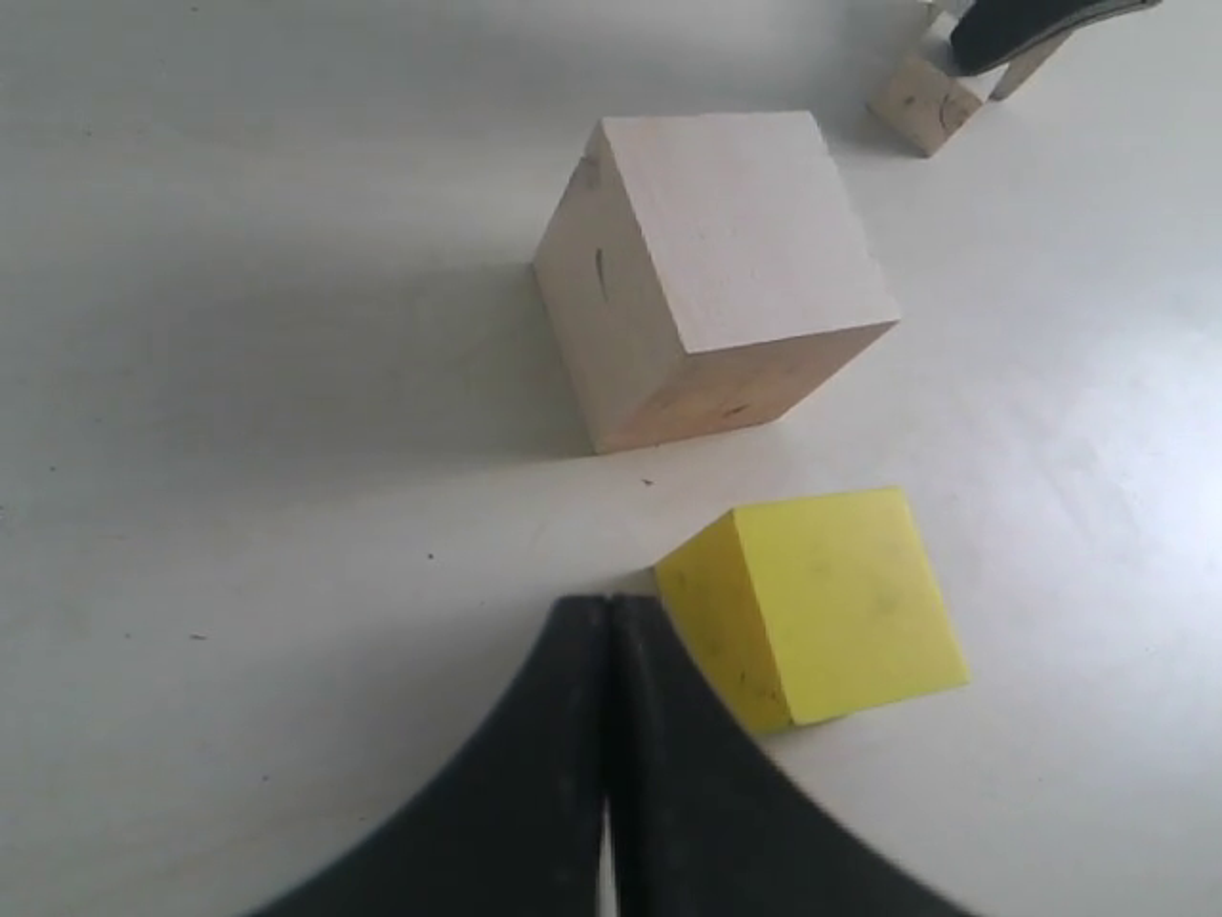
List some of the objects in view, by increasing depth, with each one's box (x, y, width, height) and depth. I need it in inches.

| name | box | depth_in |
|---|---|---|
| yellow block | [655, 487, 313, 245] | 10.2 |
| wooden cube | [535, 113, 364, 338] | 10.7 |

